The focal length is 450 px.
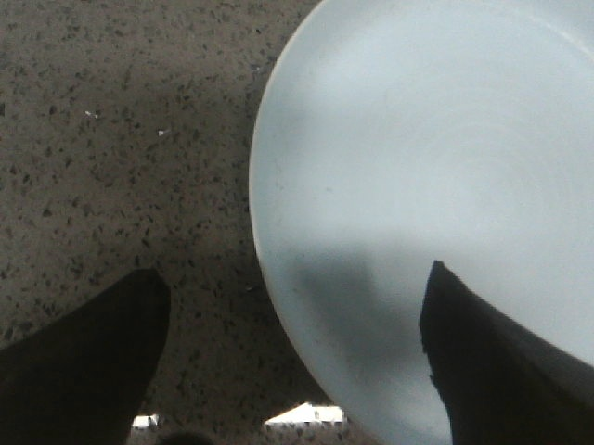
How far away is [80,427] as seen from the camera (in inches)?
3.12

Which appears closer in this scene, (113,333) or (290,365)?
(113,333)

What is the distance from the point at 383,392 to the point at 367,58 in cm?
12.0

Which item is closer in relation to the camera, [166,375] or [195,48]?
[166,375]

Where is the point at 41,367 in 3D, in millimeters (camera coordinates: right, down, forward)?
(-39, 25, 70)

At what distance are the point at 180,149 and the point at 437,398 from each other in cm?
12.4

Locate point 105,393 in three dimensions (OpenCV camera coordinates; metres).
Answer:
(-0.036, 0.036, 0.085)

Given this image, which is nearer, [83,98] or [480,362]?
[480,362]

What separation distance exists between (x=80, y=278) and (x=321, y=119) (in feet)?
0.33

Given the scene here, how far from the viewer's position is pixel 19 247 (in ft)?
0.49

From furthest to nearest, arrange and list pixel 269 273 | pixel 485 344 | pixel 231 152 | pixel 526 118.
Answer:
pixel 526 118
pixel 231 152
pixel 269 273
pixel 485 344

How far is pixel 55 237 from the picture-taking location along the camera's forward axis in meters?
0.15

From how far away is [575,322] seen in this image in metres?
0.17

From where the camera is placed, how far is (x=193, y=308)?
154 mm

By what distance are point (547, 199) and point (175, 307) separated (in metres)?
0.15

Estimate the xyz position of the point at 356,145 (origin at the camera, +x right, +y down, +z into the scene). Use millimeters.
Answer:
(23, -22, 173)

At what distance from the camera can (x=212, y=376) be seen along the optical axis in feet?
0.49

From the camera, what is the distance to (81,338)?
0.08 meters

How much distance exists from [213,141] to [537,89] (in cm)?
13.5

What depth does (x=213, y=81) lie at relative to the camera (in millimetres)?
170

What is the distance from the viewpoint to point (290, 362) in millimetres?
156

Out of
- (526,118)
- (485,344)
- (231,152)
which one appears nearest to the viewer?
(485,344)

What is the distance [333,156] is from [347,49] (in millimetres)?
39
